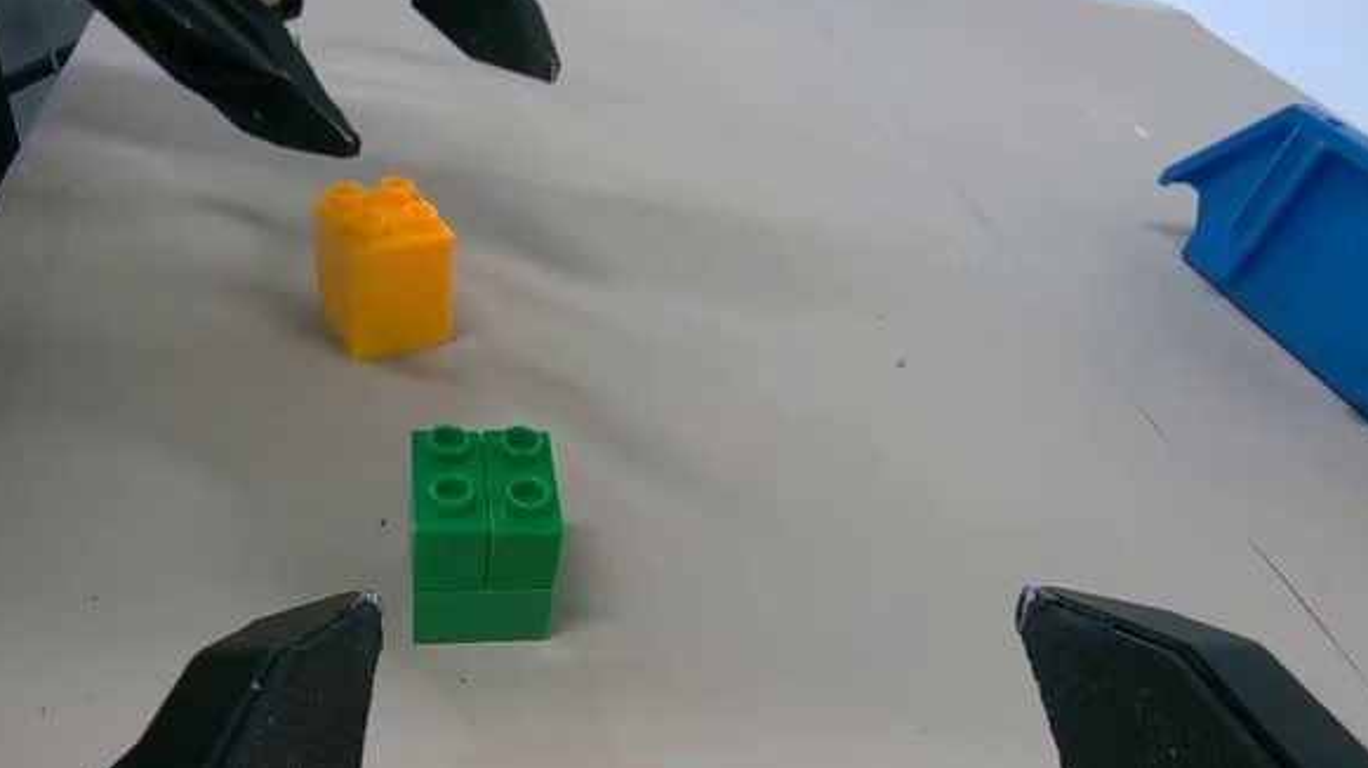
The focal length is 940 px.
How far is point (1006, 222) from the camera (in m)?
0.43
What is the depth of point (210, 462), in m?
0.23
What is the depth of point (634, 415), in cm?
27.8
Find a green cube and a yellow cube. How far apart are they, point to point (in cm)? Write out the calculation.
Green cube: pixel (519, 453), depth ≈ 20.0 cm
Yellow cube: pixel (382, 241), depth ≈ 24.5 cm
Difference across the image ≈ 7.1 cm
Depth difference = 24.5 − 20.0 = 4.5 cm
Total distance = √(difference across the image² + depth difference²) = √(7.1² + 4.5²) = 8.4 cm
